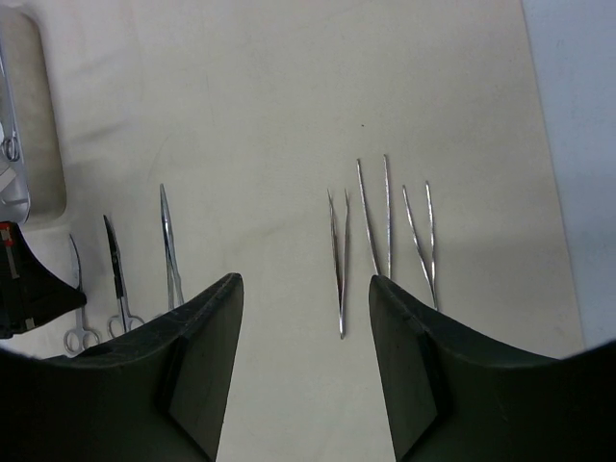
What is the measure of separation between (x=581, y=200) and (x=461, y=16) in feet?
0.46

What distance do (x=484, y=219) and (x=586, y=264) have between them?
0.07m

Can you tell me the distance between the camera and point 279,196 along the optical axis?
311 mm

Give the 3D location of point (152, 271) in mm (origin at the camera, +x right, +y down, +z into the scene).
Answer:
(-151, 42, 373)

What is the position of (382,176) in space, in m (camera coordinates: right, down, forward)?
(0.056, -0.039, 0.278)

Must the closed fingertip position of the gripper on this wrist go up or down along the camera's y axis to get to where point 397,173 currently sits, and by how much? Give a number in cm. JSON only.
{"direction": "up", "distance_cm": 5.9}

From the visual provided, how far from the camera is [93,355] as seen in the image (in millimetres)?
71

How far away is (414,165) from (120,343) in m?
0.23

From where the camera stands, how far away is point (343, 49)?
280mm

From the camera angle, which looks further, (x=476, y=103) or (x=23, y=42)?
(x=23, y=42)

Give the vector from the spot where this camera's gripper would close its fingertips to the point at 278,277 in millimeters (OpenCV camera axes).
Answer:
(-20, 21, 169)

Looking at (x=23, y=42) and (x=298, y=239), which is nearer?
(x=298, y=239)

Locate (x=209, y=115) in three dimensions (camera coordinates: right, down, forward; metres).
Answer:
(-0.084, -0.100, 0.330)

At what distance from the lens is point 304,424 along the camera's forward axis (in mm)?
322

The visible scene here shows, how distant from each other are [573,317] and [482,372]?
0.794 feet

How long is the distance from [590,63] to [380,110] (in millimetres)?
127

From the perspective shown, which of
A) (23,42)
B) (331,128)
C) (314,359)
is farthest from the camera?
(23,42)

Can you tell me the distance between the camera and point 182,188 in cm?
34.9

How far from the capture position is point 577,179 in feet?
0.76

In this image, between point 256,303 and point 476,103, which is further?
point 256,303

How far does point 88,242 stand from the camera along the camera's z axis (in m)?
0.41

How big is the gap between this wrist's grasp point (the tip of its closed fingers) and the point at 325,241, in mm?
152

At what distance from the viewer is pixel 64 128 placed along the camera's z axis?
0.40 metres

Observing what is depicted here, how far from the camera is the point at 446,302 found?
0.27 metres

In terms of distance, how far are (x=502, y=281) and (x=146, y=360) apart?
24.7 cm

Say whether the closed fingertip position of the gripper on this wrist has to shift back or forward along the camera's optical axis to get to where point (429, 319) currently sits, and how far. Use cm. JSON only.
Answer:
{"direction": "back", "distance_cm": 5.4}

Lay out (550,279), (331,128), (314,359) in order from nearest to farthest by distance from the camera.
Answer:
(550,279)
(331,128)
(314,359)
